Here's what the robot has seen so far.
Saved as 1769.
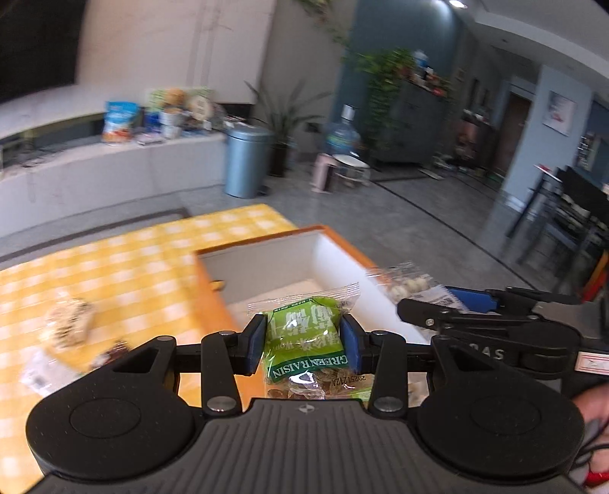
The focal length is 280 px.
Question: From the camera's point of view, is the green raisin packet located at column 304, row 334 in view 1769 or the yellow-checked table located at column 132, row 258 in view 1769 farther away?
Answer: The yellow-checked table

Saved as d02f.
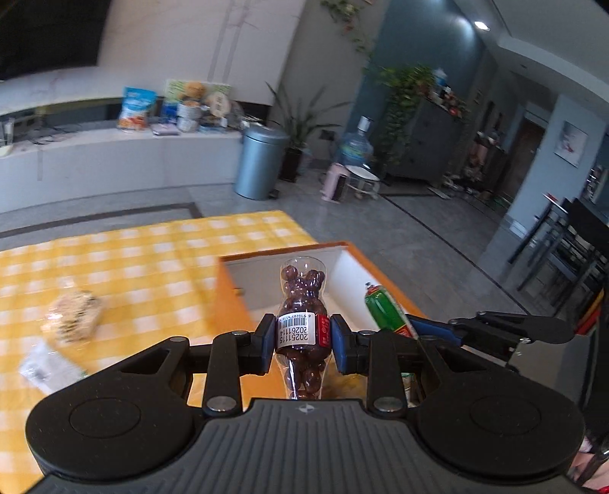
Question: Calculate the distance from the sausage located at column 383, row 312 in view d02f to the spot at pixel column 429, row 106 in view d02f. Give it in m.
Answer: Approx. 2.80 metres

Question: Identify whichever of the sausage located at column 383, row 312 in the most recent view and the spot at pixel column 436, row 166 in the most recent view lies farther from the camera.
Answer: The spot at pixel column 436, row 166 in the most recent view

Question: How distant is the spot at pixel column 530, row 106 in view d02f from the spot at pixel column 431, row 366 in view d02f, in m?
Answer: Approx. 6.02 metres

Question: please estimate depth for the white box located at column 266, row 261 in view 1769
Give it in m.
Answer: Approx. 0.41 metres

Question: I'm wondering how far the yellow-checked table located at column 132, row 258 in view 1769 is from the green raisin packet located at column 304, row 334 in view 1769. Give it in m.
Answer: Approx. 0.44 metres

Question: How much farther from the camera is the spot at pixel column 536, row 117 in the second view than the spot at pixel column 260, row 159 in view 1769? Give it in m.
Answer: 1.97 metres

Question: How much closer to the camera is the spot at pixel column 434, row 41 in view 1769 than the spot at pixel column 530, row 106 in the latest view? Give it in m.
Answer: 1.14 metres

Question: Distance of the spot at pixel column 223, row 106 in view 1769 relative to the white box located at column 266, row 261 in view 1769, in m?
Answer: Approx. 1.64 metres

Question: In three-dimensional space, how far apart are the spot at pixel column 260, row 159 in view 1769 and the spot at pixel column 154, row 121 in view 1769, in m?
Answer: Approx. 0.69 metres

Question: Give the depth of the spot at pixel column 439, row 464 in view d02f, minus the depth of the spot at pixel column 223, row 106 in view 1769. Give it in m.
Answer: -1.59 metres

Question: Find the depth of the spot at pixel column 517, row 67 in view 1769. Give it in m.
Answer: Approx. 3.04 metres

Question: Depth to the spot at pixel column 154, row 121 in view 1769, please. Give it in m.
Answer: Approx. 1.35 metres

